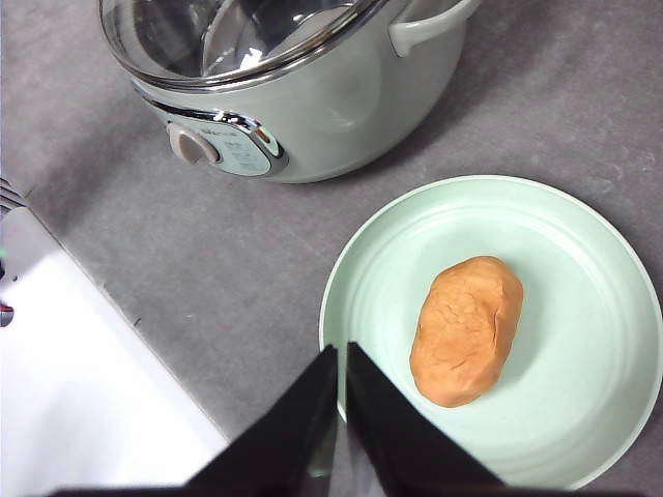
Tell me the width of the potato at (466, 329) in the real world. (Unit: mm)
~55 millimetres.
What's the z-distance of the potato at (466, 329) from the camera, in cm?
~26.3 centimetres.
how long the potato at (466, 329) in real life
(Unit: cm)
~9.3 centimetres.
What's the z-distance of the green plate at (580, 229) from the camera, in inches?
~11.6 inches.
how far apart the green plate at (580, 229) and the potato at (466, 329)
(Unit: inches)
~4.1 inches.
